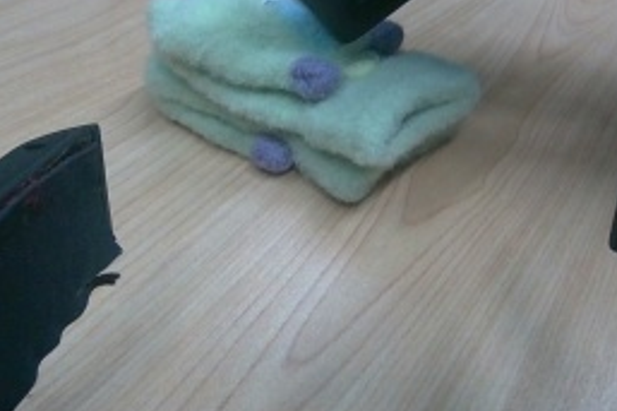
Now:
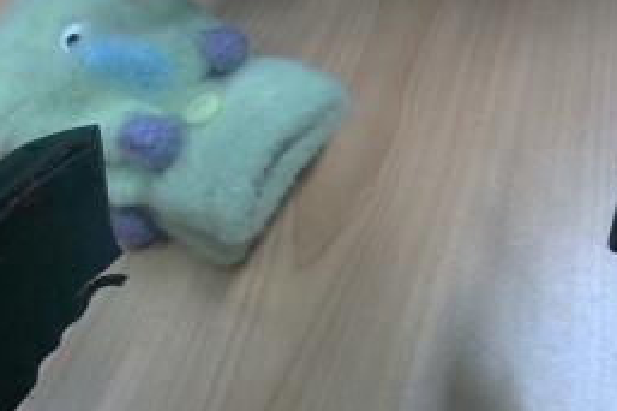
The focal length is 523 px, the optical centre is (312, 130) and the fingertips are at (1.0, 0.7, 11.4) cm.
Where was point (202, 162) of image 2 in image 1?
[353, 99]
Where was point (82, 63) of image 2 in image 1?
[277, 12]
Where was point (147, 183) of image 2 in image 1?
[301, 111]
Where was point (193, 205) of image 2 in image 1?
[340, 126]
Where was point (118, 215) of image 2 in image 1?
[266, 140]
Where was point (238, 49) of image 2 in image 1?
[396, 37]
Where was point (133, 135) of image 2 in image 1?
[305, 66]
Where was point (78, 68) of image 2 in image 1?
[273, 15]
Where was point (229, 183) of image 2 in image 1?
[375, 113]
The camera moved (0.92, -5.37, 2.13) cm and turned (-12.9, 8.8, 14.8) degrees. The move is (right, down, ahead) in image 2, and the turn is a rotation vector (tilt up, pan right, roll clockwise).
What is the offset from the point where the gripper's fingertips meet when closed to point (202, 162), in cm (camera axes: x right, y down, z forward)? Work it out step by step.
Match in image 1: (353, 99)
Lens distortion: small
Corrected for the turn = (353, 99) rotated by (12.9, -8.8, -14.8) degrees = (248, -21)
Parallax in y = -21 - 162 = -183 px
Pixels from centre = -21 - 130 = -151 px
Depth = (focal length × move down - pixels from centre × move ahead) / parallax = (523 × (-5.37) - (-151) × 2.13) / (-183) = (-2808.51 - (-321.63)) / (-183) = -2486.88 / (-183) = 13.6 cm
Right of the camera = (x - centre x) × depth / focal length = (202 - 312) × 13.6 / 523 = -2.9 cm
Down from the camera = (y - centre y) × depth / focal length = (162 - 130) × 13.6 / 523 = 0.8 cm
Offset = (right, down, depth) - fingertips = (-2.9, 0.8, 13.6) - (1.0, 0.7, 11.4) = (-3.9, 0.1, 2.2) cm
If I closed now, would that point be between the fingertips? no
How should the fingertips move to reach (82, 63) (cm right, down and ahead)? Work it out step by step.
Match in image 1: (277, 12)
Lens distortion: small
Corrected for the turn = (277, 12) rotated by (12.9, -8.8, -14.8) degrees = (140, -99)
Parallax in y = -99 - 63 = -162 px
Pixels from centre = -99 - 130 = -229 px
Depth = (focal length × move down - pixels from centre × move ahead) / parallax = (523 × (-5.37) - (-229) × 2.13) / (-162) = (-2808.51 - (-487.77)) / (-162) = -2320.74 / (-162) = 14.3 cm
Right of the camera = (x - centre x) × depth / focal length = (82 - 312) × 14.3 / 523 = -6.3 cm
Down from the camera = (y - centre y) × depth / focal length = (63 - 130) × 14.3 / 523 = -1.8 cm
Offset = (right, down, depth) - fingertips = (-6.3, -1.8, 14.3) - (1.0, 0.7, 11.4) = (-7.3, -2.5, 2.9) cm
If I closed now, would that point be between the fingertips? no
